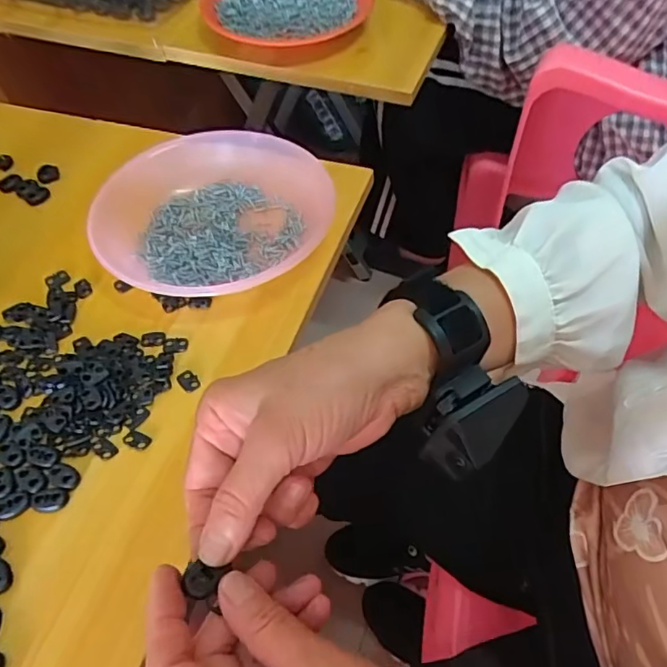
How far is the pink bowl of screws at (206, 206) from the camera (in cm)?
46.4
